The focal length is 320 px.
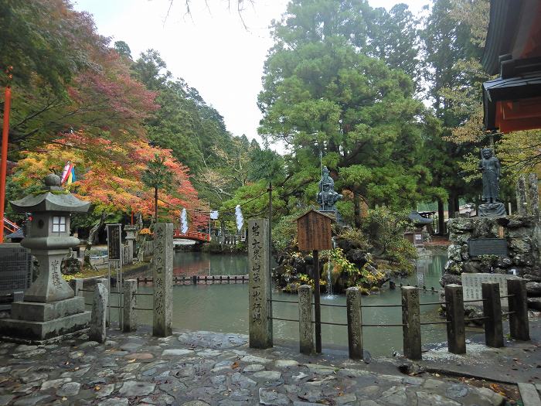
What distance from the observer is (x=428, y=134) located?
2020cm

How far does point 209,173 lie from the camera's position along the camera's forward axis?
1194 inches

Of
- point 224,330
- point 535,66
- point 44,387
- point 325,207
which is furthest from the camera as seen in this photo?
point 325,207

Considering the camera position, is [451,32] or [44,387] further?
[451,32]

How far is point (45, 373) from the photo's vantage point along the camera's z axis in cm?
445

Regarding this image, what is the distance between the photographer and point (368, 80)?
689 inches

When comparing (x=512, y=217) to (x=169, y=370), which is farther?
(x=512, y=217)

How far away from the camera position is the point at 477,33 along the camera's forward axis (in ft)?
46.4

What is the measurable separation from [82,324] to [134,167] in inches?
275

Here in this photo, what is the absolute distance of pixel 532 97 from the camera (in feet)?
10.5

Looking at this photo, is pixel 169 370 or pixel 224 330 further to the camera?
pixel 224 330

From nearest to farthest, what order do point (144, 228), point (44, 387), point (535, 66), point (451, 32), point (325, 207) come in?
1. point (535, 66)
2. point (44, 387)
3. point (325, 207)
4. point (144, 228)
5. point (451, 32)

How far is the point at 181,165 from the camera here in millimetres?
26578

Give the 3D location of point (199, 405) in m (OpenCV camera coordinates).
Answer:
(-0.81, 2.30, 3.59)

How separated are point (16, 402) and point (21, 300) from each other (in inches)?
136

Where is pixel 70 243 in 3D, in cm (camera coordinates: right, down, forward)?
(-396, 81, 627)

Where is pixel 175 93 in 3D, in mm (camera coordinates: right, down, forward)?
(-9995, -11505, 33344)

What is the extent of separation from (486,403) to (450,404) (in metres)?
0.40

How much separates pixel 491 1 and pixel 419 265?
12297 mm

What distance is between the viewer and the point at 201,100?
174ft

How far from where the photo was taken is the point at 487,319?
538 cm

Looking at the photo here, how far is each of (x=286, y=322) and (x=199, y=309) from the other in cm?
312

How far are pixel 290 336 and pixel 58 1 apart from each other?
29.2 ft
